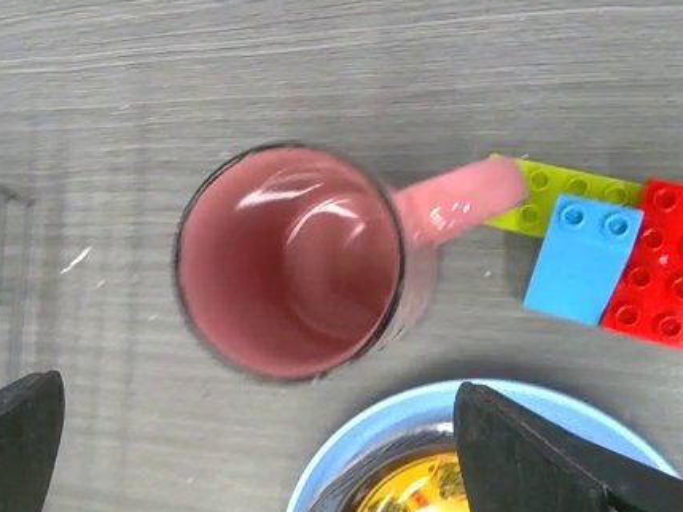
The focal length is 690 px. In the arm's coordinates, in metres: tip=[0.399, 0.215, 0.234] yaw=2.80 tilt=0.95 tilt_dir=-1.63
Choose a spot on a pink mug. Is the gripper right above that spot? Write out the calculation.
Pink mug: at (296, 259)
Going straight down, the gripper lands at: (413, 356)
Error right in the image ≈ -0.055 m
Error up in the image ≈ 0.048 m
Image right, in the arm's axes = (cos(yaw), sin(yaw)) = (cos(2.80), sin(2.80)) = (-0.942, 0.335)
Image up, in the arm's axes = (-sin(yaw), cos(yaw)) = (-0.335, -0.942)
Move = error right × image right + error up × image up = -0.055 × (-0.942, 0.335) + 0.048 × (-0.335, -0.942) = (0.036, -0.064) m
Goal = tip + move = (0.399, 0.215) + (0.036, -0.064) = (0.435, 0.151) m
Length of the move = √(0.036² + (-0.064)²) = 0.073 m
Lined up (within 0.02 m)? 0.073 ≥ 0.02, so no
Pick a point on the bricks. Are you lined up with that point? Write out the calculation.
Bricks: at (623, 244)
Going straight down, the gripper lands at: (413, 356)
Error right in the image ≈ 0.090 m
Error up in the image ≈ 0.047 m
Image right, in the arm's axes = (cos(yaw), sin(yaw)) = (cos(2.80), sin(2.80)) = (-0.942, 0.335)
Image up, in the arm's axes = (-sin(yaw), cos(yaw)) = (-0.335, -0.942)
Move = error right × image right + error up × image up = 0.090 × (-0.942, 0.335) + 0.047 × (-0.335, -0.942) = (-0.101, -0.014) m
Goal = tip + move = (0.399, 0.215) + (-0.101, -0.014) = (0.298, 0.201) m
Length of the move = √((-0.101)² + (-0.014)²) = 0.102 m
Lined up (within 0.02 m)? 0.102 ≥ 0.02, so no
